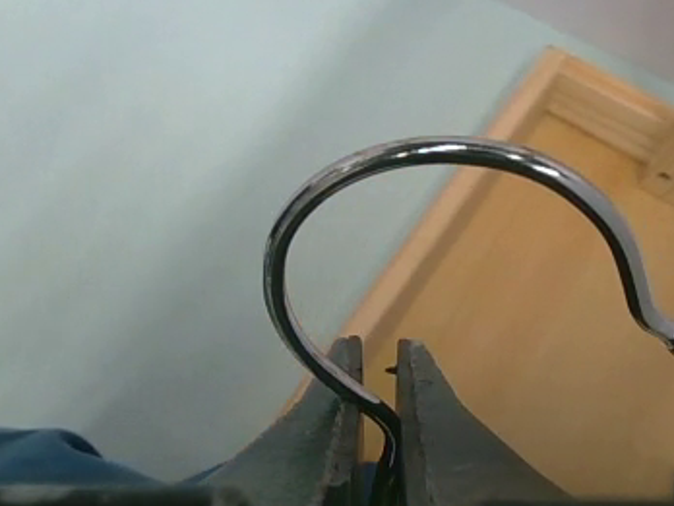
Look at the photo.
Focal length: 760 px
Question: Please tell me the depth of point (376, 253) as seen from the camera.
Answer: About 19.3 inches from the camera.

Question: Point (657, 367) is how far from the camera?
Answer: I'd estimate 17.4 inches.

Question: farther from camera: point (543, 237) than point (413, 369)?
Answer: yes

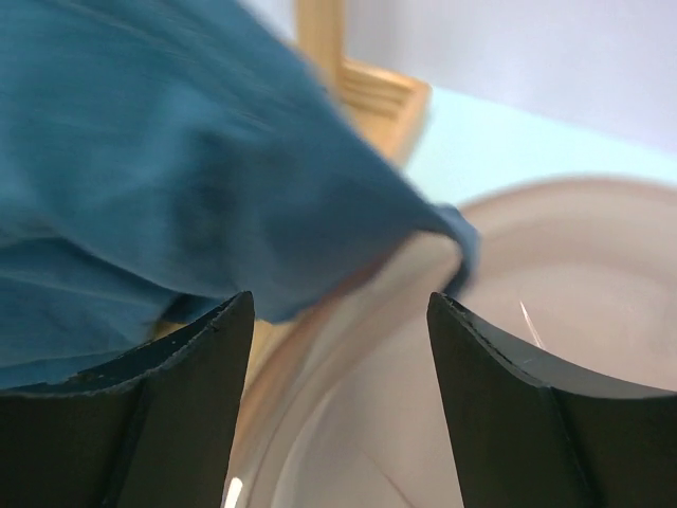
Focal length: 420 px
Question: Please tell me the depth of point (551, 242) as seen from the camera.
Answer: About 11.5 inches from the camera.

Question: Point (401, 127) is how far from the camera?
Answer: I'd estimate 15.5 inches.

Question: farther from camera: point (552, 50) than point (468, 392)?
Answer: yes

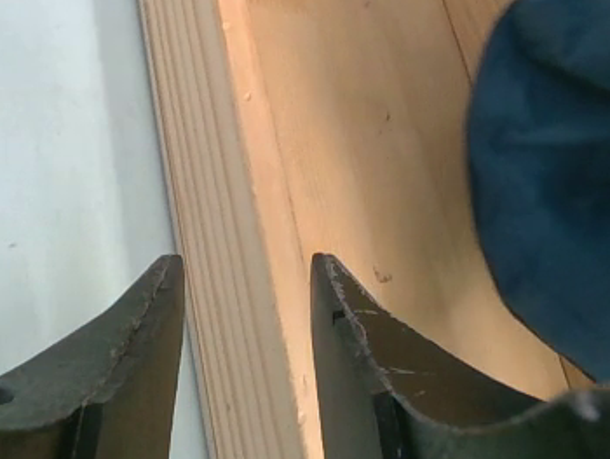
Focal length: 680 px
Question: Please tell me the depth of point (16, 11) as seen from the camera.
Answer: About 9.6 inches from the camera.

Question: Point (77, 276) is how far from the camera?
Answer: I'd estimate 8.9 inches.

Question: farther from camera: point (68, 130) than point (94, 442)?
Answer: yes

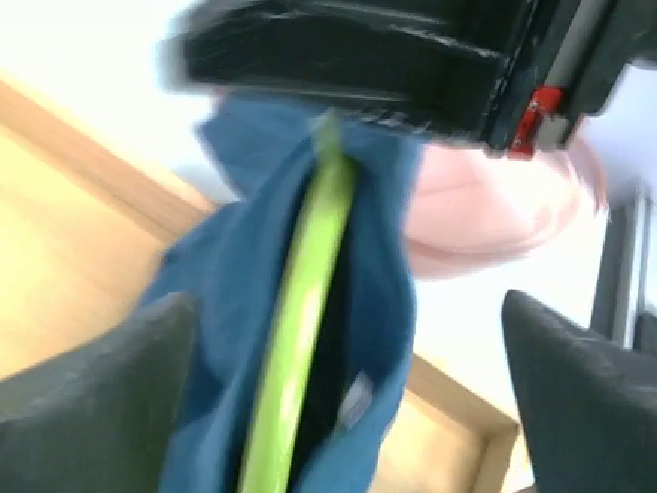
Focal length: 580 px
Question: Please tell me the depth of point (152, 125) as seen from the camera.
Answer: About 21.5 inches from the camera.

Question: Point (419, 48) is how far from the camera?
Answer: I'd estimate 5.7 inches.

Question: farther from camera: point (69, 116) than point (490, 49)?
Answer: yes

